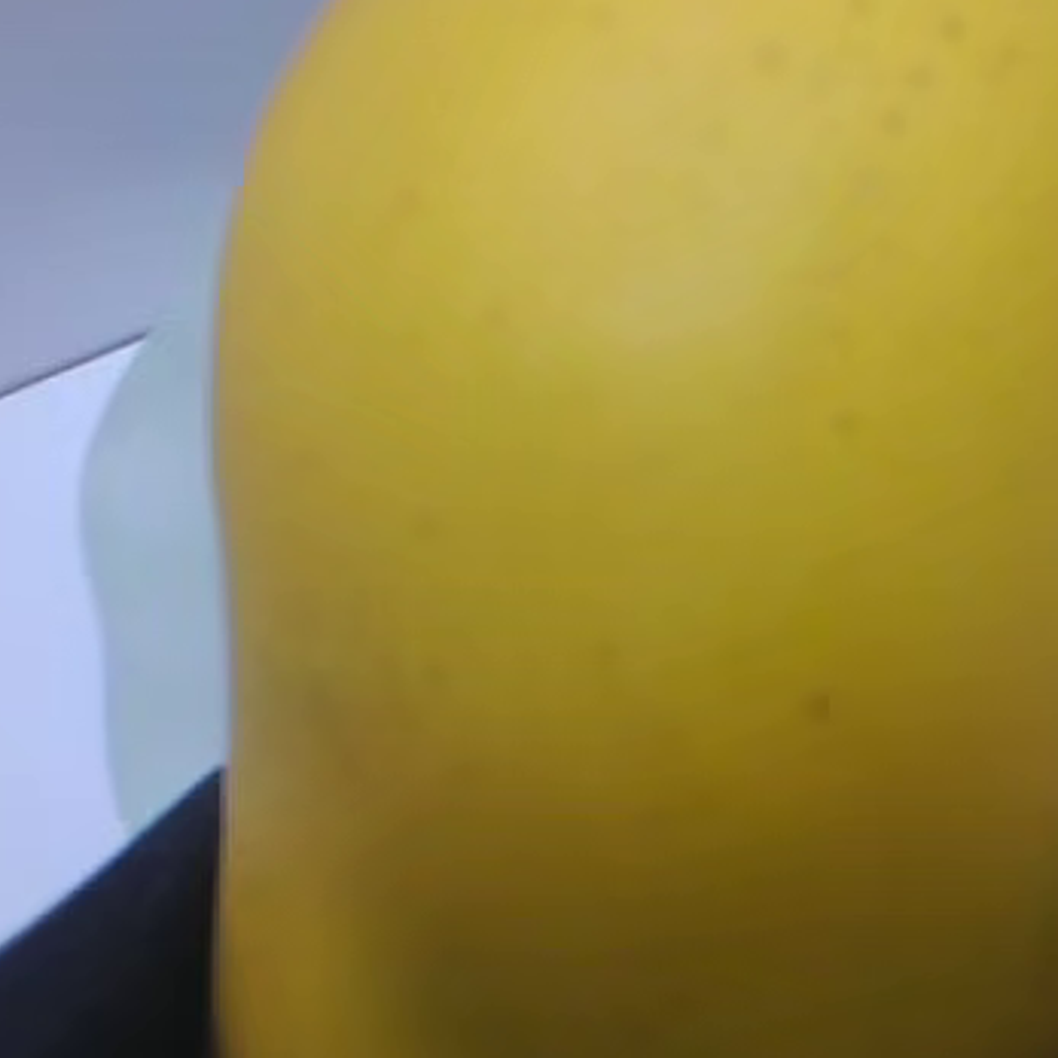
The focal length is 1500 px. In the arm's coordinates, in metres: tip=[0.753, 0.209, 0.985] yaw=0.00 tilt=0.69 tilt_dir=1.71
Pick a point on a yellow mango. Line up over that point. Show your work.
Yellow mango: at (727, 495)
Where the gripper would land: (668, 912)
Error right in the image ≈ 0.008 m
Error up in the image ≈ 0.015 m
Image right, in the arm's axes = (cos(yaw), sin(yaw)) = (cos(0.00), sin(0.00)) = (1.000, 0.000)
Image up, in the arm's axes = (-sin(yaw), cos(yaw)) = (0.000, 1.000)
Move = error right · image right + error up · image up = 0.008 · (1.000, 0.000) + 0.015 · (0.000, 1.000) = (0.008, 0.015) m
New position = tip + move = (0.753, 0.209) + (0.008, 0.015) = (0.761, 0.224) m
Distance to move = √(0.008² + 0.015²) = 0.017 m
Lined up to begin with (within 0.02 m)? 0.017 < 0.02, so yes
